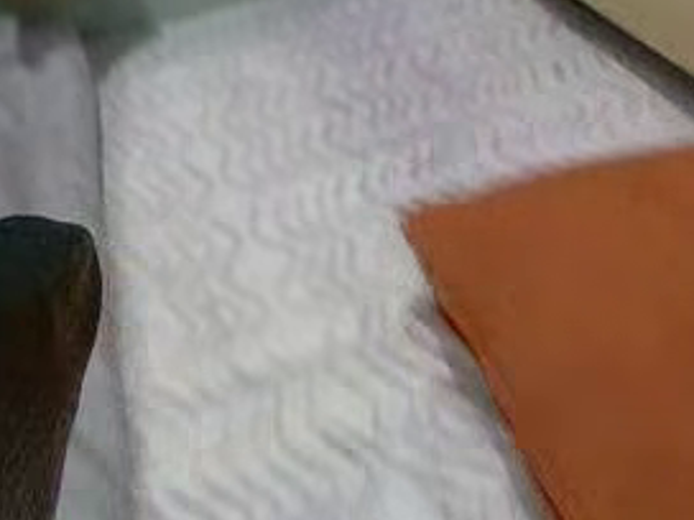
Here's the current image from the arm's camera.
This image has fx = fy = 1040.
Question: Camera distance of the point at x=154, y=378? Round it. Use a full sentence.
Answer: Looking through the camera, the point at x=154, y=378 is about 58 cm away.

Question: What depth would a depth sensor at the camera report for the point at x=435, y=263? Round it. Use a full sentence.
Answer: By my estimate, the point at x=435, y=263 is 49 cm from the camera.

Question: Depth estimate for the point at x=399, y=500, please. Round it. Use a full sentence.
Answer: Along the camera's viewing axis, the point at x=399, y=500 is 48 cm out.

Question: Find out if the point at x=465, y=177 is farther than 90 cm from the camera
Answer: no

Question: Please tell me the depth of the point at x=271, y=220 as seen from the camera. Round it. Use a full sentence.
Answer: The point at x=271, y=220 appears at a camera distance of 67 cm.

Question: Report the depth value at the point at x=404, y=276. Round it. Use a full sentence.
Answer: The distance between the lens and the point at x=404, y=276 is 60 cm.

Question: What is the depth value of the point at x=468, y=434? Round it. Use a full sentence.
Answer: Relative to the camera, the point at x=468, y=434 sits at a depth of 50 cm.

